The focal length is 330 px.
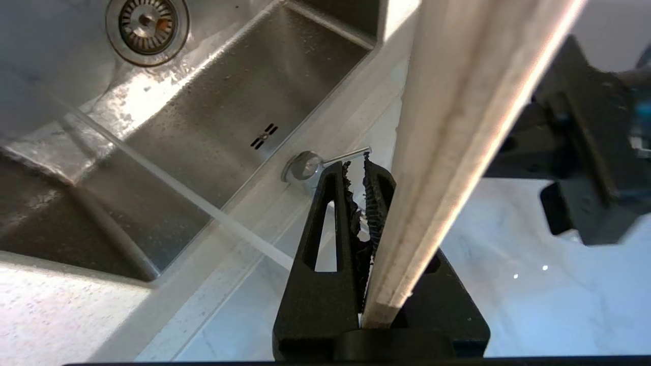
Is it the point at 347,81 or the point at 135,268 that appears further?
the point at 347,81

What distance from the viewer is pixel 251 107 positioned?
1.735ft

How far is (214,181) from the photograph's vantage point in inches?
19.06

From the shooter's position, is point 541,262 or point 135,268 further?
point 541,262

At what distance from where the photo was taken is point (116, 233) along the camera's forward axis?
452 mm

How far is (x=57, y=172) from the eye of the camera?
0.453 m

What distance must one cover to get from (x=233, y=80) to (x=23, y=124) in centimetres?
27.8

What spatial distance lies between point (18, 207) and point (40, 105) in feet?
0.411

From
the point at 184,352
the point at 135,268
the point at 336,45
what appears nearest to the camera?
the point at 135,268

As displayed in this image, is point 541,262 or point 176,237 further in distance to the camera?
point 541,262

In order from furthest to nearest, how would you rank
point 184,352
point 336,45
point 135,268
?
point 336,45
point 184,352
point 135,268

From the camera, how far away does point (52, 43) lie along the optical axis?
37.1 centimetres

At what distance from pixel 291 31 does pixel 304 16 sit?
42mm

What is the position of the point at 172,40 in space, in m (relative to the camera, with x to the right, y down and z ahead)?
(-0.228, -0.213, 0.487)

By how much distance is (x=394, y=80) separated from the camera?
648 mm

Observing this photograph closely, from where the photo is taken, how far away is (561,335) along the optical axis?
1.531 feet

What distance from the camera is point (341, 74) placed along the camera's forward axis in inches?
21.67

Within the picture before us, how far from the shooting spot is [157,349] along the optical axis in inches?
18.72

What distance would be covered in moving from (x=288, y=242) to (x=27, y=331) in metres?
0.318

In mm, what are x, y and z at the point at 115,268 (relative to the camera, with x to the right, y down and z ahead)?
(-245, 100, 380)

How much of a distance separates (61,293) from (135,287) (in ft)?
0.307

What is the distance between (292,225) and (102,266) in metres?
0.264

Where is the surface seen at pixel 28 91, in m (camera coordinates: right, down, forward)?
(-0.345, -0.106, 0.378)
